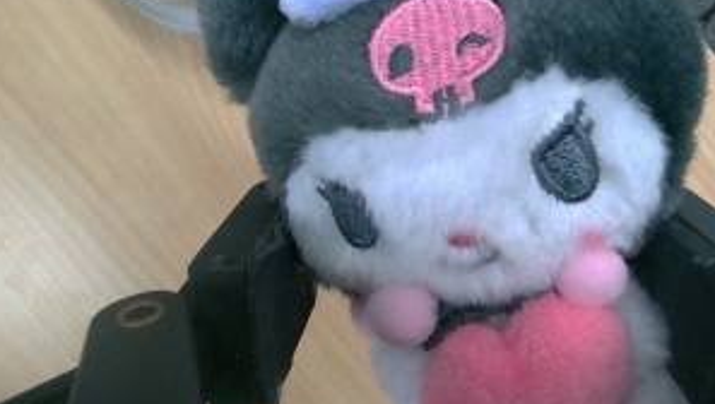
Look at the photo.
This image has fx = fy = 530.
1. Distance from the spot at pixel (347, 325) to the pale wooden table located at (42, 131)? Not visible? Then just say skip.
The 3D distance between the pale wooden table located at (42, 131) and the spot at pixel (347, 325) comes to 22.7 centimetres.
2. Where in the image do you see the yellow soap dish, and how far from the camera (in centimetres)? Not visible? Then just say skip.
skip
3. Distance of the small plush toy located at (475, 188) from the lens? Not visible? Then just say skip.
The camera's distance to the small plush toy located at (475, 188) comes out to 6.9 centimetres.
